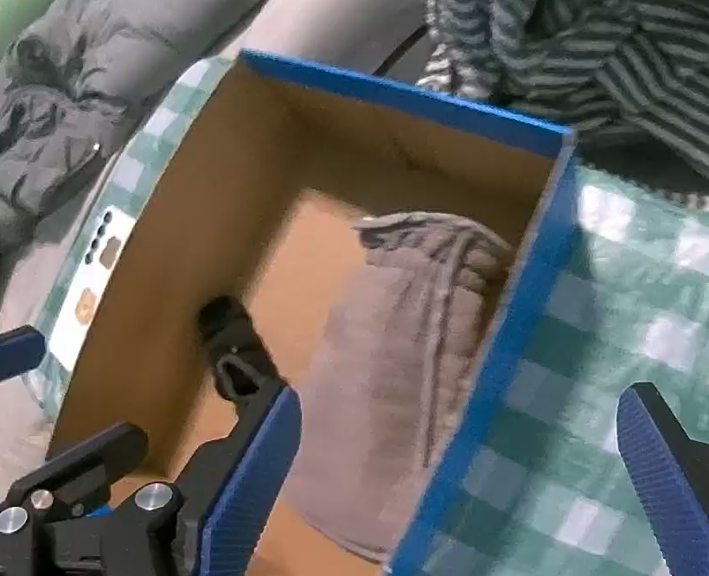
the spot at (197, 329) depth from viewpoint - 15.3 inches.
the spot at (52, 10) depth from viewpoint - 40.5 inches.
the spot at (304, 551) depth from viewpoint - 13.0 inches.
